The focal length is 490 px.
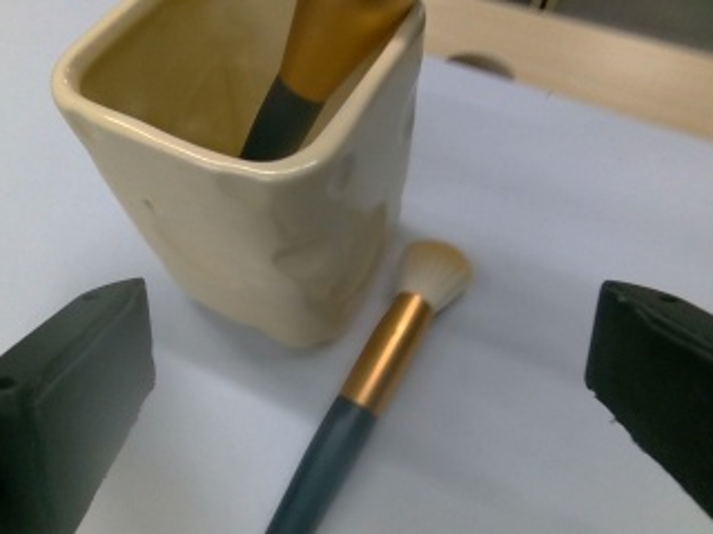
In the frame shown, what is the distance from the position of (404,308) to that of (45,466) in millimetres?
137

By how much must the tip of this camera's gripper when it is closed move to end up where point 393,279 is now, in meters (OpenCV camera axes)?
(0.014, -0.003, 0.100)

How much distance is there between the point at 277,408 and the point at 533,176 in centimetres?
16.3

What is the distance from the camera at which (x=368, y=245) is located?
16.8 centimetres

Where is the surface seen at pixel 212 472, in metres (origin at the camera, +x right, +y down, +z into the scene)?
(-0.052, 0.075, 0.172)

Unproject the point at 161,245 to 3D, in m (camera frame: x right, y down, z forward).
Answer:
(-0.065, -0.007, 0.158)

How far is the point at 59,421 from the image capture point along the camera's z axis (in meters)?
0.062

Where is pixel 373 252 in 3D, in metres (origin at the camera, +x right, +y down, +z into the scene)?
(0.006, -0.005, 0.181)

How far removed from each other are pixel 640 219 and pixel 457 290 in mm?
102

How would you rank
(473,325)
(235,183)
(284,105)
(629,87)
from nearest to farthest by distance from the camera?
1. (235,183)
2. (284,105)
3. (473,325)
4. (629,87)

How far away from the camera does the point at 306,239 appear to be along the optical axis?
123 mm

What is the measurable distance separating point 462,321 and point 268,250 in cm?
10.6

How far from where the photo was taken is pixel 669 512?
0.168 m

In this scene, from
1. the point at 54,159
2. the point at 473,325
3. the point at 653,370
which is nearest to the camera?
the point at 653,370

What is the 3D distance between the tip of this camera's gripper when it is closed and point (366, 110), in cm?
4.5

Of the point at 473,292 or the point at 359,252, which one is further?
the point at 473,292

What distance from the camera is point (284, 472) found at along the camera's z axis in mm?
172

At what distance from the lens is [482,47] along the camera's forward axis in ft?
1.041

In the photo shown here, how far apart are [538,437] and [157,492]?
0.139 metres

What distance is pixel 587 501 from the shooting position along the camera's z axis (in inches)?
6.67

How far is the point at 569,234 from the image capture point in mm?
224

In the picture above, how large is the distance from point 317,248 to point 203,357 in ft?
0.305

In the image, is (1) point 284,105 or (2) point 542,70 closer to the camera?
(1) point 284,105

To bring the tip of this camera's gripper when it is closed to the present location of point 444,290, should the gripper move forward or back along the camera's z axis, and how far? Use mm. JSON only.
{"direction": "forward", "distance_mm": 74}

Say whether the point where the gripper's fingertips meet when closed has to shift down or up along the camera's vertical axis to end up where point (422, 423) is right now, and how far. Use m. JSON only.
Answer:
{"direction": "down", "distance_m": 0.050}

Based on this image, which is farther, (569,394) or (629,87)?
(629,87)

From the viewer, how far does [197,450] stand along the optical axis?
0.175m
